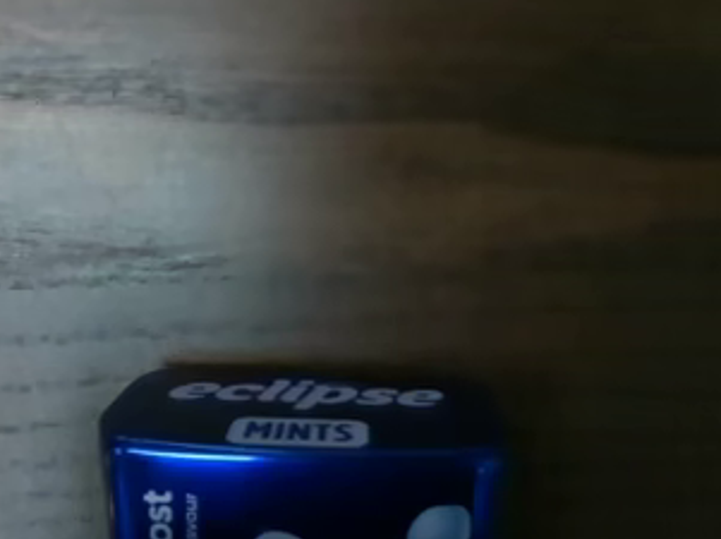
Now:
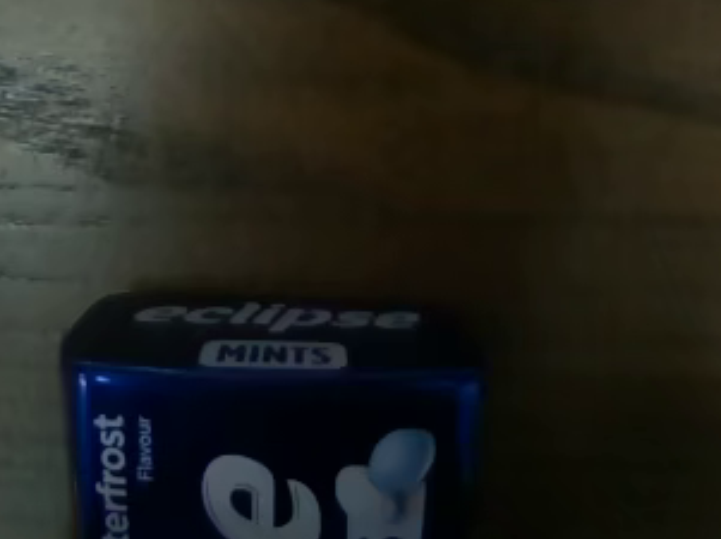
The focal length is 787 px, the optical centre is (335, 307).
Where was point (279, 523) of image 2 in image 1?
moved
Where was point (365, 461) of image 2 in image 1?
moved
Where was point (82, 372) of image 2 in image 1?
on the gripper
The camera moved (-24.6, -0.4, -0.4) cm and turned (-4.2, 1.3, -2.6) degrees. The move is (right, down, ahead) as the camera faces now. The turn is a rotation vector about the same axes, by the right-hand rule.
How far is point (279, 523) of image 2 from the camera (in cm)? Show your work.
Match in image 1: it moved, so can't triangulate
Depth ~ 7.4 cm
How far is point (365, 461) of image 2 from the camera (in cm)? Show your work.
Match in image 1: it moved, so can't triangulate
Depth ~ 7.2 cm
